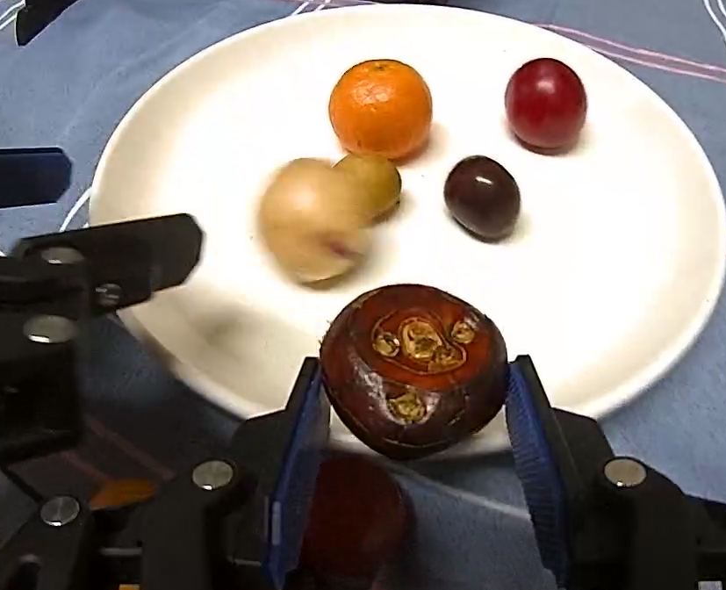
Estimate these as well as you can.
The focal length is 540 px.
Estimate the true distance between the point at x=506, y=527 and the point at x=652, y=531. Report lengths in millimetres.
Around 88 millimetres.
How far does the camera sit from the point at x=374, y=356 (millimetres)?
Maybe 110 millimetres.
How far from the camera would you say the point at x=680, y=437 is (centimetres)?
I'd say 15.0 centimetres.
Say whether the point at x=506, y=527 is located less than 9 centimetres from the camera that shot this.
no
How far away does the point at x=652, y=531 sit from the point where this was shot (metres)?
Its depth is about 0.062 metres.
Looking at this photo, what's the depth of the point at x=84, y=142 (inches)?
Roughly 9.8 inches.
